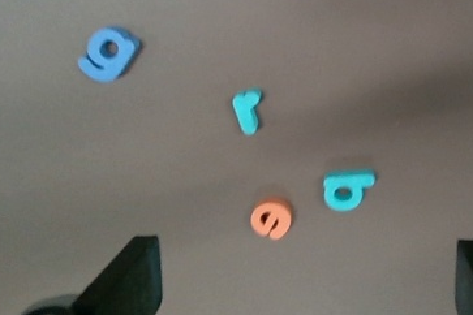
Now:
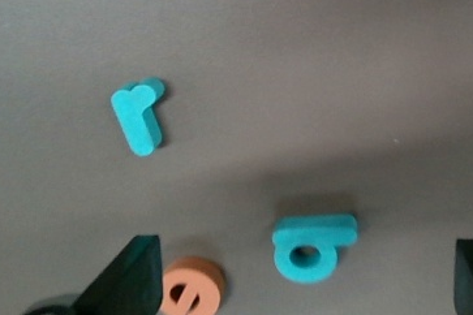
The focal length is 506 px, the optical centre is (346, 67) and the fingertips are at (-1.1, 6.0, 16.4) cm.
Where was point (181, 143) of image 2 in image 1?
[271, 126]
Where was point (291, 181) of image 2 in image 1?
[334, 148]
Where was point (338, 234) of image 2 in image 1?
[363, 180]
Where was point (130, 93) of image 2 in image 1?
[244, 97]
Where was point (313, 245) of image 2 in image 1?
[347, 187]
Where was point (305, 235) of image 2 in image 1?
[343, 181]
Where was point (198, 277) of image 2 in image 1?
[277, 208]
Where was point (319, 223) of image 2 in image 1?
[351, 173]
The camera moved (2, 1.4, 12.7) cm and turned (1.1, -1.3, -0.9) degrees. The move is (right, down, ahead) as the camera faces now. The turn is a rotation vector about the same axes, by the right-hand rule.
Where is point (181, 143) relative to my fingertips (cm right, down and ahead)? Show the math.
Same point in image 1: (271, 126)
Lens distortion: small
With the camera's turn undone = (271, 126) rotated by (-1.1, 1.3, 0.9) degrees = (282, 135)
Parallax in x = 282 - 181 = 101 px
Pixels from centre = 282 - 346 = -64 px
Depth = (focal length * move right - pixels from centre * move ahead) / parallax = (506 * 2 - (-64) * 12.7) / 101 = (1012 - (-812.8)) / 101 = 1824.8 / 101 = 18.1 cm
Right of the camera = (x - centre x) * depth / focal length = (181 - 346) * 18.1 / 506 = -5.9 cm
Down from the camera = (y - centre y) * depth / focal length = (143 - 67) * 18.1 / 506 = 2.7 cm
From the fingertips = (right, down, depth) - fingertips = (-5.9, 2.7, 18.1) - (-1.1, 6.0, 16.4) = (-4.8, -3.3, 1.7) cm
Between the fingers? no
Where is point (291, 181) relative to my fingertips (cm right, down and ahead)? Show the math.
Same point in image 1: (334, 148)
Lens distortion: small
With the camera's turn undone = (334, 148) rotated by (-1.1, 1.3, 0.9) degrees = (344, 158)
Parallax in x = 344 - 291 = 53 px
Pixels from centre = 344 - 346 = -2 px
Depth = (focal length * move right - pixels from centre * move ahead) / parallax = (506 * 2 - (-2) * 12.7) / 53 = (1012 - (-25.4)) / 53 = 1037.4 / 53 = 19.6 cm
Right of the camera = (x - centre x) * depth / focal length = (291 - 346) * 19.6 / 506 = -2.1 cm
Down from the camera = (y - centre y) * depth / focal length = (181 - 67) * 19.6 / 506 = 4.4 cm
From the fingertips = (right, down, depth) - fingertips = (-2.1, 4.4, 19.6) - (-1.1, 6.0, 16.4) = (-1.0, -1.6, 3.2) cm
Between the fingers? no
